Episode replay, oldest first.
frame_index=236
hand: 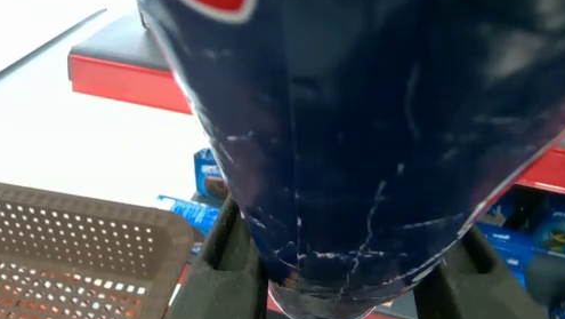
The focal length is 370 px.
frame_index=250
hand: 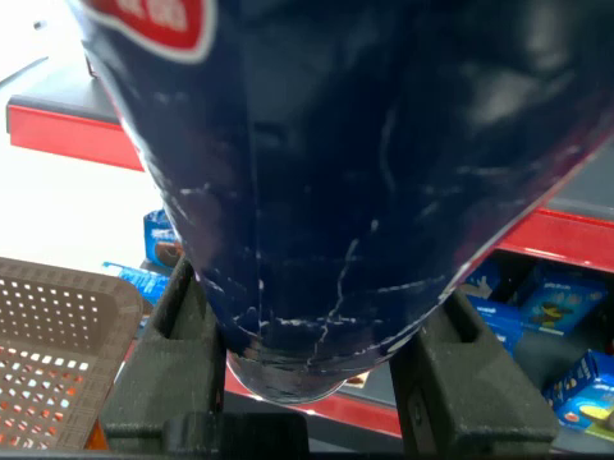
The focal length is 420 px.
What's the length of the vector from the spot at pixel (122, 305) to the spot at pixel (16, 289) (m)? 0.082
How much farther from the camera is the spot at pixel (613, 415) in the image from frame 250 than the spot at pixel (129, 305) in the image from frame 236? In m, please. 0.301
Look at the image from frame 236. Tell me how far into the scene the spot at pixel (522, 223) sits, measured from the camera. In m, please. 0.712
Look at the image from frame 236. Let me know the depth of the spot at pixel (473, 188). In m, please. 0.049
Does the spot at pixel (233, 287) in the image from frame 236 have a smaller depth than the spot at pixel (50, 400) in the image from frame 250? Yes.
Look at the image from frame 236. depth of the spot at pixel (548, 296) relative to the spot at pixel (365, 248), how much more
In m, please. 0.596
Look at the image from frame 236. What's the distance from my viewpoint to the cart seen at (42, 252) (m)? 0.352
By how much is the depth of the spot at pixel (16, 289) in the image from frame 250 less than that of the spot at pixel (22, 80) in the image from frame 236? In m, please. 1.400
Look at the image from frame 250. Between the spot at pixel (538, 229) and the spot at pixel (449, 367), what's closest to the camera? spot at pixel (449, 367)
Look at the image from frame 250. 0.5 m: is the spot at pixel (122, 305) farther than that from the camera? No.
